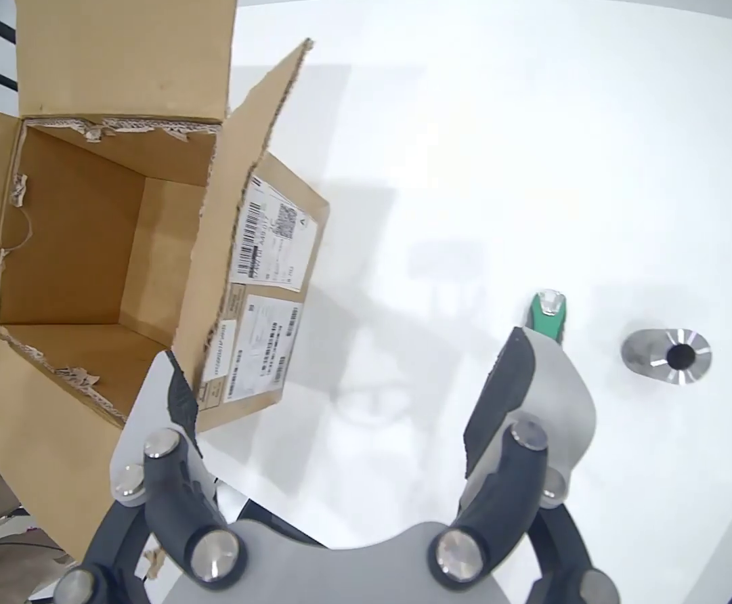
### Pick the farther one: the point at x=80, y=89 or the point at x=699, y=344.
The point at x=80, y=89

### Check whether the distance from the camera to the point at x=43, y=269 is below 7.4 inches.
No

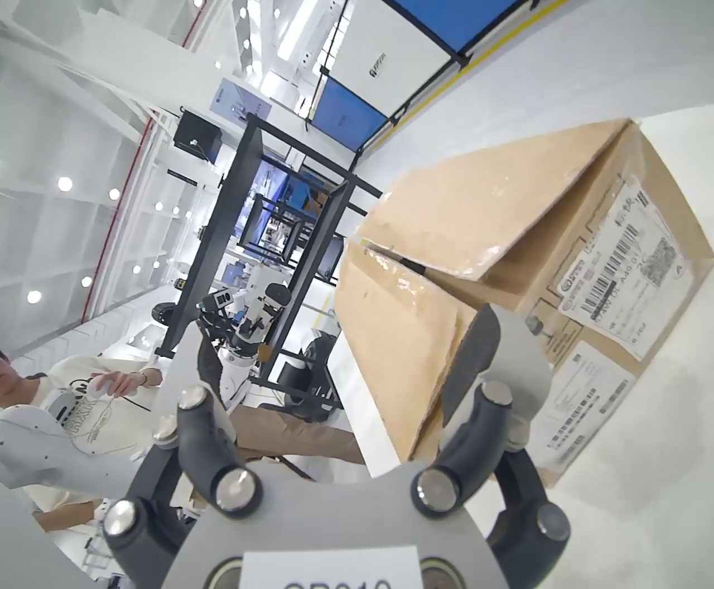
### Pick the farther one: the point at x=615, y=498 or the point at x=190, y=287.
The point at x=190, y=287

### Check whether the distance from the camera to the point at x=62, y=234 is below 70 inches.
No

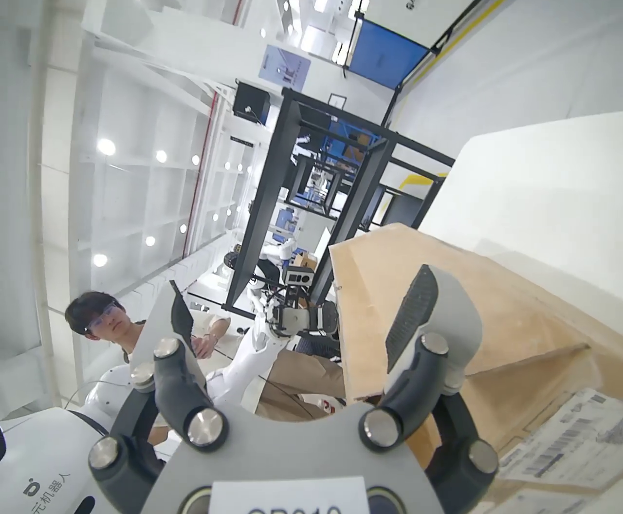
### Pick the farther one: the point at x=509, y=151 or the point at x=87, y=335.
The point at x=87, y=335

### Check whether the distance from the camera to the point at x=444, y=464 is below 1.1 inches.
No

